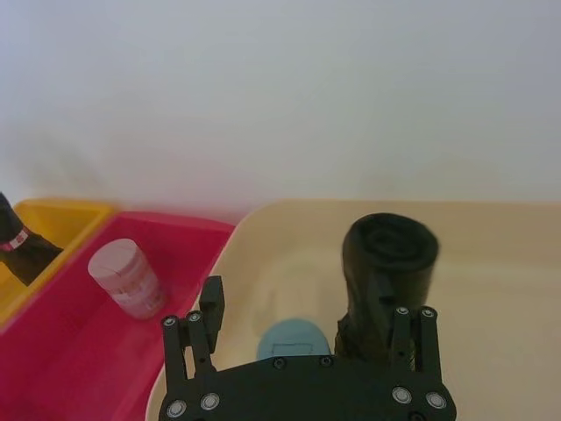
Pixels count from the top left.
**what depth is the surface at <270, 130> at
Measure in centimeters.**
31.1 cm

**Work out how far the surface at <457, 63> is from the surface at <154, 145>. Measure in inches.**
11.4 in

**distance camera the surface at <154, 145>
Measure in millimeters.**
368 mm

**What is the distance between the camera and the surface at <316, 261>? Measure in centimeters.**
38.2 cm

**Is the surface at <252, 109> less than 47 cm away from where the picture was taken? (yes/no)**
yes

